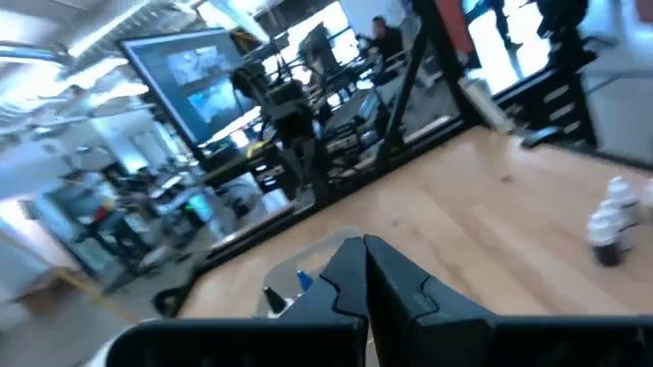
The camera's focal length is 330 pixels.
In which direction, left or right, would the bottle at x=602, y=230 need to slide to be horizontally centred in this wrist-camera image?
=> left
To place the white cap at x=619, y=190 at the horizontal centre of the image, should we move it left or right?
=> left
